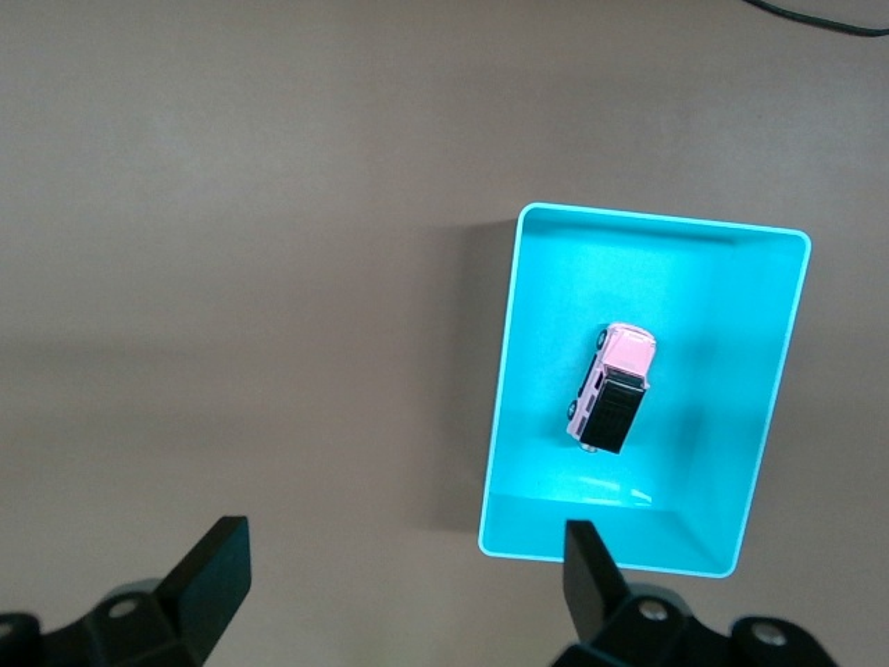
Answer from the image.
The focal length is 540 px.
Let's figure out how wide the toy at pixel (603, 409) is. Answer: 2.2 inches
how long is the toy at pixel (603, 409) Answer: 5.1 inches
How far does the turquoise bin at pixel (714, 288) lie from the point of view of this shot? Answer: 21.4 inches
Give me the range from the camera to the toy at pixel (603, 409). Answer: 20.3 inches
